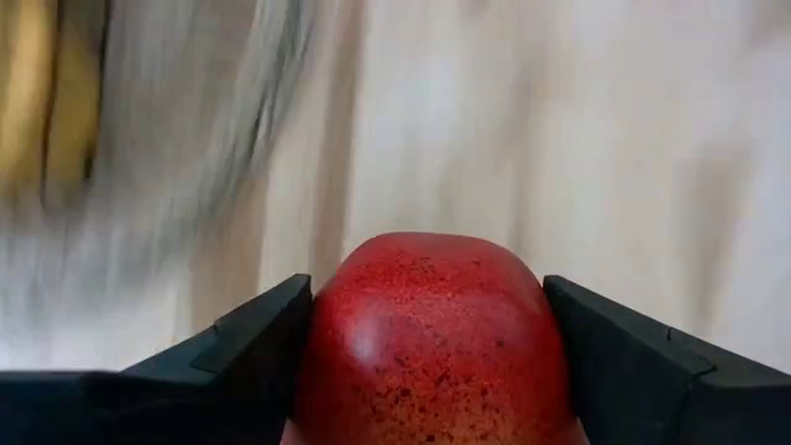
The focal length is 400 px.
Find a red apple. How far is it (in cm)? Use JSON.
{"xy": [435, 362], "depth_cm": 7.4}
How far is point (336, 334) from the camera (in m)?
0.082
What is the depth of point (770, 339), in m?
0.213
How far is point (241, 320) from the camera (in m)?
0.076
